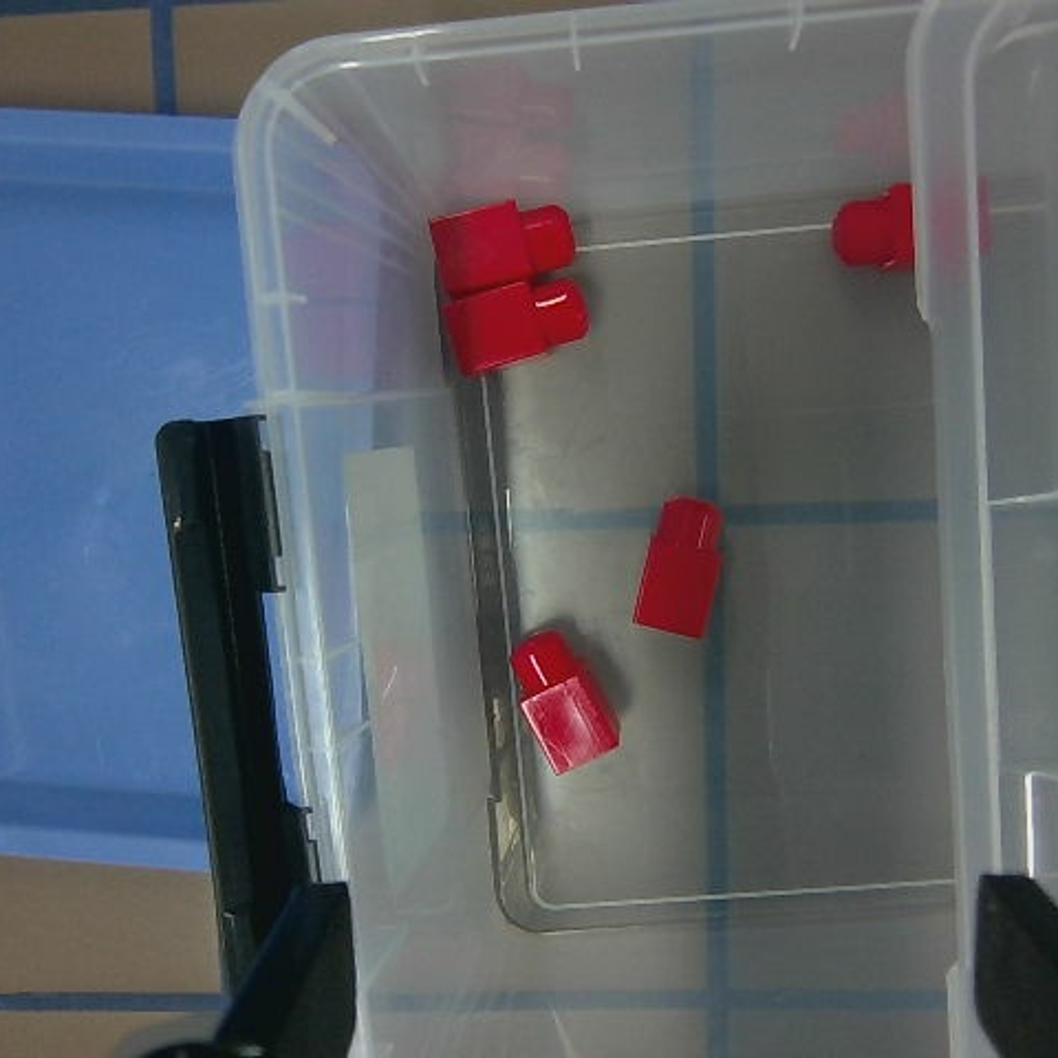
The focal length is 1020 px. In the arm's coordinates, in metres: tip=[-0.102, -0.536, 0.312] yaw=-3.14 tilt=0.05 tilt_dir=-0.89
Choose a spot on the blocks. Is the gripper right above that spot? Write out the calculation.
Blocks: at (677, 567)
Spot straight below the gripper: (633, 619)
Offset right in the picture ≈ 0.019 m
Offset up in the picture ≈ 0.022 m
Picture right, in the arm's axes = (cos(yaw), sin(yaw)) = (cos(-3.14), sin(-3.14)) = (-1.000, -0.002)
Picture up, in the arm's axes = (-sin(yaw), cos(yaw)) = (0.002, -1.000)
Move = offset right × picture right + offset up × picture up = 0.019 × (-1.000, -0.002) + 0.022 × (0.002, -1.000) = (-0.019, -0.022) m
Target = tip + move = (-0.102, -0.536) + (-0.019, -0.022) = (-0.121, -0.558) m
Distance to move = √((-0.019)² + (-0.022)²) = 0.029 m
Lined up (within 0.02 m)? 0.029 ≥ 0.02, so no
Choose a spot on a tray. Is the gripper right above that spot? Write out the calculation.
Tray: at (47, 486)
Spot straight below the gripper: (633, 619)
Offset right in the picture ≈ -0.272 m
Offset up in the picture ≈ 0.060 m
Picture right, in the arm's axes = (cos(yaw), sin(yaw)) = (cos(-3.14), sin(-3.14)) = (-1.000, -0.002)
Picture up, in the arm's axes = (-sin(yaw), cos(yaw)) = (0.002, -1.000)
Move = offset right × picture right + offset up × picture up = -0.272 × (-1.000, -0.002) + 0.060 × (0.002, -1.000) = (0.272, -0.059) m
Target = tip + move = (-0.102, -0.536) + (0.272, -0.059) = (0.170, -0.595) m
Distance to move = √(0.272² + (-0.059)²) = 0.278 m
Lined up (within 0.02 m)? 0.278 ≥ 0.02, so no
